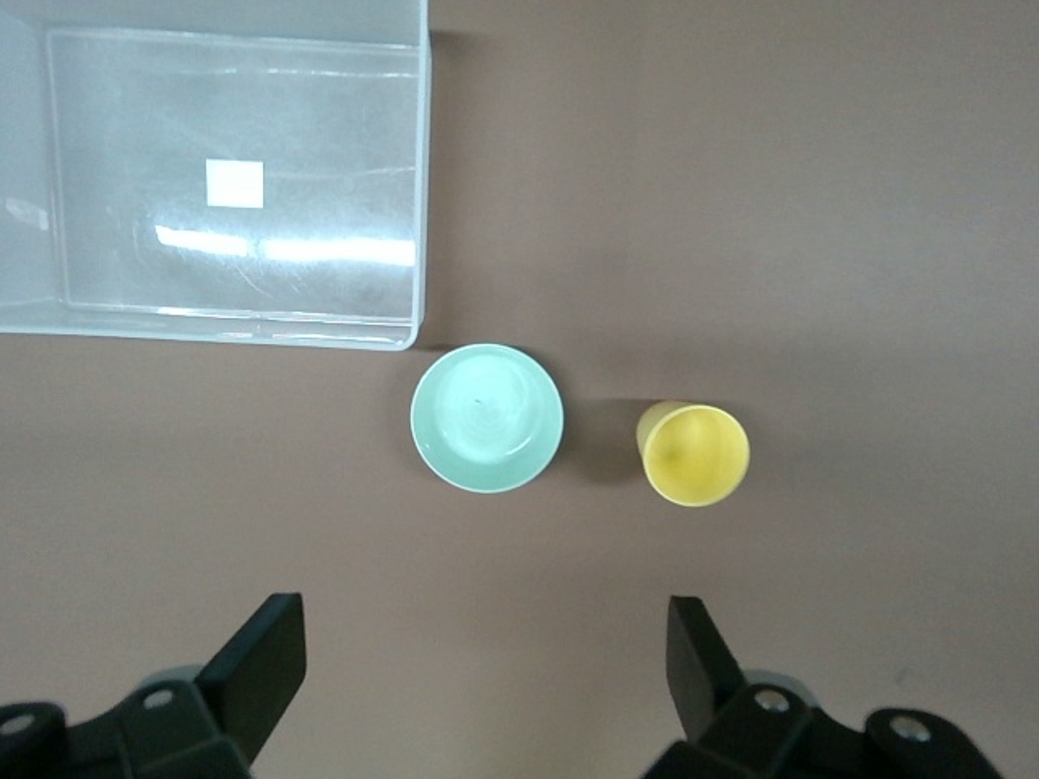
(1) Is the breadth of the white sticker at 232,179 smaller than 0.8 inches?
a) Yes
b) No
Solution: b
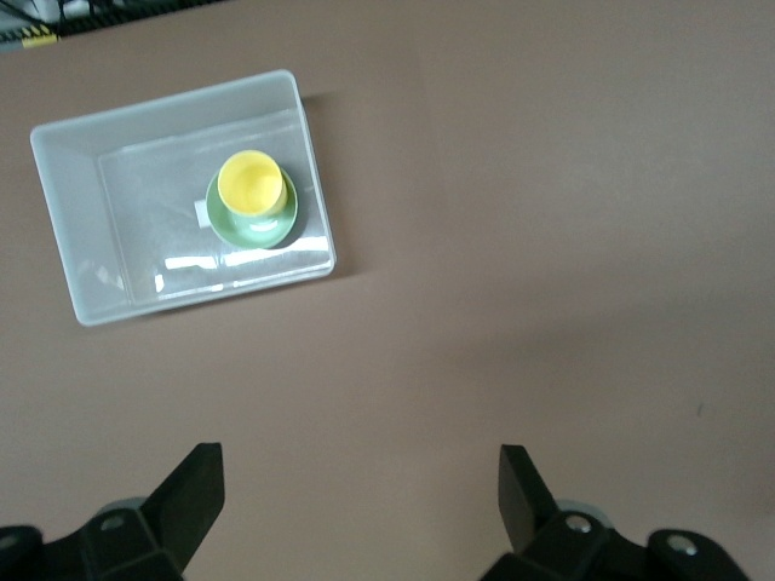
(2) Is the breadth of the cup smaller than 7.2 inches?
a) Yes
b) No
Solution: a
